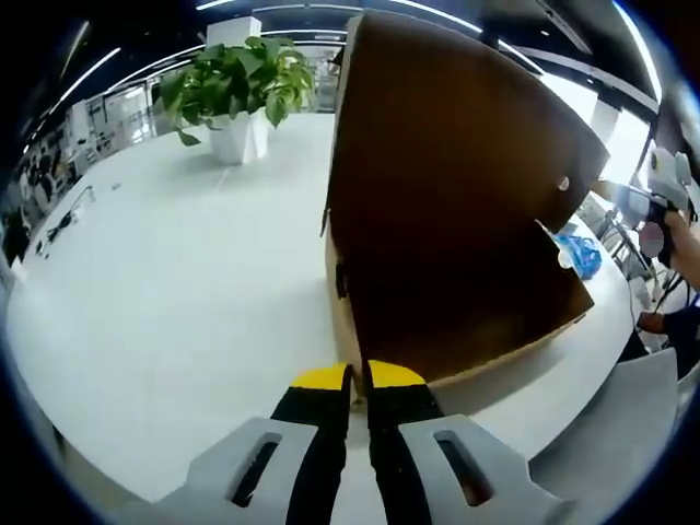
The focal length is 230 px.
Prompt: Depth of point (268, 158) minus depth of point (299, 371) in inches? A rough figure will do. Leave out the unit.
Response: 12

Prompt: depth of point (167, 287)
Answer in inches. A rough figure will do. Leave out the unit.
Response: 8

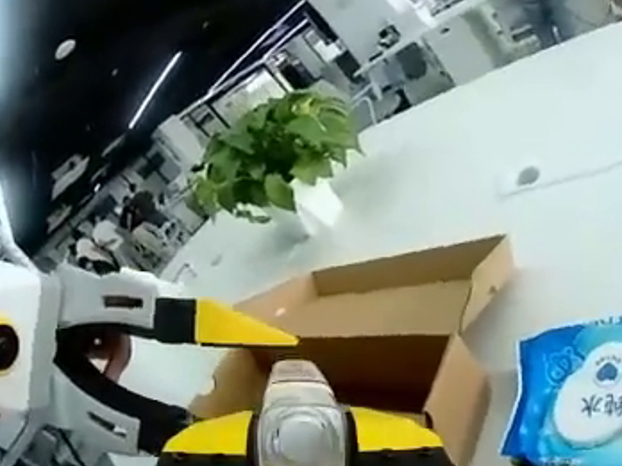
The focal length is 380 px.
Prompt: Depth of point (192, 350) minus depth of point (260, 304) in inches? A rough figure will do. Leave out the unit.
Response: 10

Prompt: depth of point (460, 95)
Answer in inches. A rough figure will do. Leave out the unit.
Response: 36

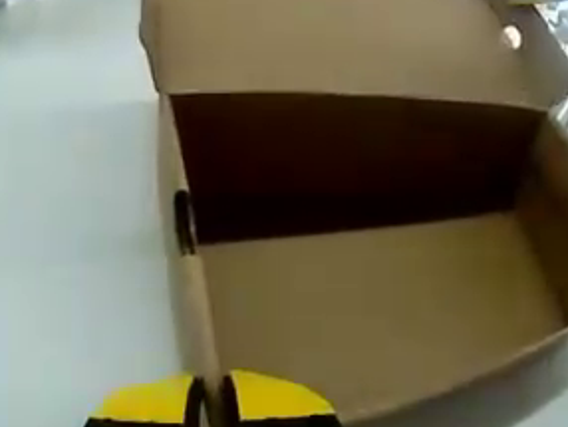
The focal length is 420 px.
Prompt: Depth of point (92, 104) minus depth of point (169, 340) in inches? A rough figure will do. Leave out the unit.
Response: 4

Prompt: depth of point (521, 219)
Answer in inches. A rough figure will do. Leave out the unit.
Response: 12

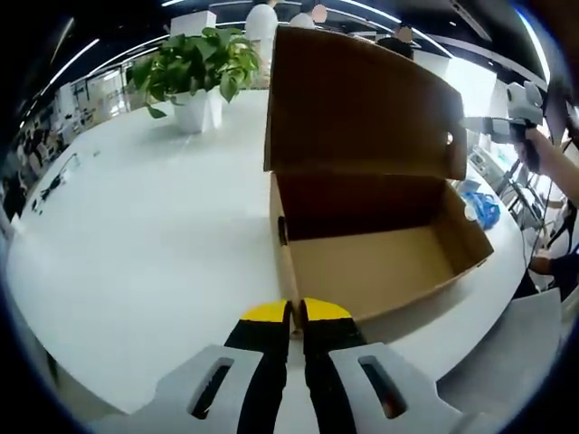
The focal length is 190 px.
Prompt: Depth of point (193, 92) minus depth of point (169, 278) in inches? A rough figure will do. Leave out the unit.
Response: 5

Prompt: depth of point (267, 193)
Answer in inches. A rough figure will do. Leave out the unit.
Response: 12

